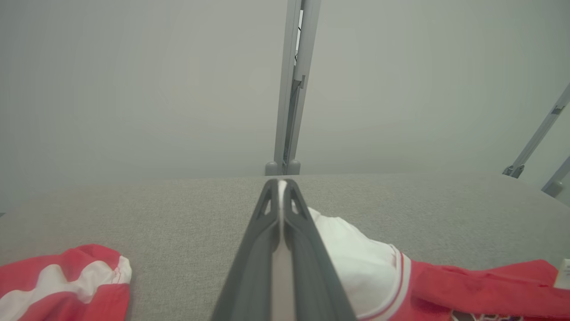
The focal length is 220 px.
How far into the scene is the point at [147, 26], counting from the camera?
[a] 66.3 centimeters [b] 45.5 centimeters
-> [b] 45.5 centimeters
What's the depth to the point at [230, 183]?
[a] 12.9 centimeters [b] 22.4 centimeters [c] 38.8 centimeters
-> [c] 38.8 centimeters
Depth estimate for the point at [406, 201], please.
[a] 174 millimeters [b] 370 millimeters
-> [b] 370 millimeters
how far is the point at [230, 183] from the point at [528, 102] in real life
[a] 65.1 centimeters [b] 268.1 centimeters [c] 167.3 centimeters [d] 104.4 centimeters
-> [d] 104.4 centimeters
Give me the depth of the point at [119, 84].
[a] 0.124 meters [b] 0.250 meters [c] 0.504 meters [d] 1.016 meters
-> [c] 0.504 meters
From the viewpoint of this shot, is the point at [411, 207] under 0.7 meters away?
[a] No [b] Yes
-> [b] Yes
